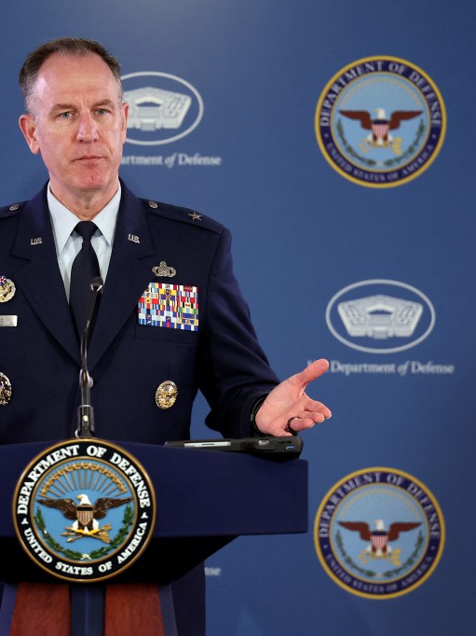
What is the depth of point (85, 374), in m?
6.675
